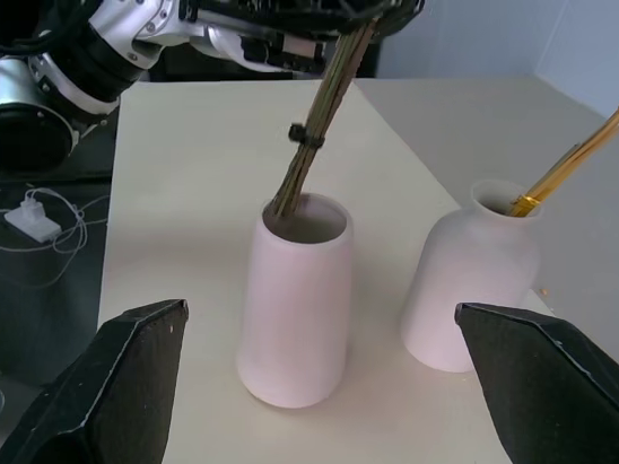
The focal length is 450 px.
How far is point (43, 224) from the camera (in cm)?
147.7
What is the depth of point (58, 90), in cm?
31.7
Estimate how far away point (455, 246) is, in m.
0.268
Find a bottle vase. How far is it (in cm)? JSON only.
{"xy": [467, 281], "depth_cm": 27.3}
